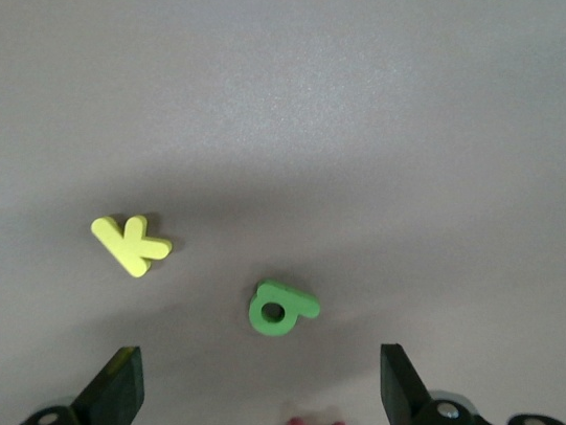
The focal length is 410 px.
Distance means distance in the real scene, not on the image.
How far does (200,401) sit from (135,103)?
15.2cm

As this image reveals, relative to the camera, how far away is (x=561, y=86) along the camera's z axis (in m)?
0.201

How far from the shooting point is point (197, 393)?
8.23 inches

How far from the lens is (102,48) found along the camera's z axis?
185 mm

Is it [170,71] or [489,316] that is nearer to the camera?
[170,71]

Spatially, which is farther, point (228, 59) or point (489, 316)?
point (489, 316)

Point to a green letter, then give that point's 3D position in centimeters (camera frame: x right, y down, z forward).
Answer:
[280,307], at (-0.1, 4.8, 20.5)

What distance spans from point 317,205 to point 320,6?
0.311 feet

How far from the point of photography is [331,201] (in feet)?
0.660

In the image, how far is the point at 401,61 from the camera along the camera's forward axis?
7.65 inches

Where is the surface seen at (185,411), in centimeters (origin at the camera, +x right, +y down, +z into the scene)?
(-5.0, 10.3, 21.0)

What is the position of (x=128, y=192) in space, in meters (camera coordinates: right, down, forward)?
(-0.074, -0.010, 0.194)

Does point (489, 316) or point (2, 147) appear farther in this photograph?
point (489, 316)

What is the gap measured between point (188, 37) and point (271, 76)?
1.66 inches

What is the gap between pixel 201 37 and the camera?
18.7cm

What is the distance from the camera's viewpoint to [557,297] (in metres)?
0.216

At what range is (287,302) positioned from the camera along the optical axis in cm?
19.8

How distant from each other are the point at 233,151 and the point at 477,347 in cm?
16.5
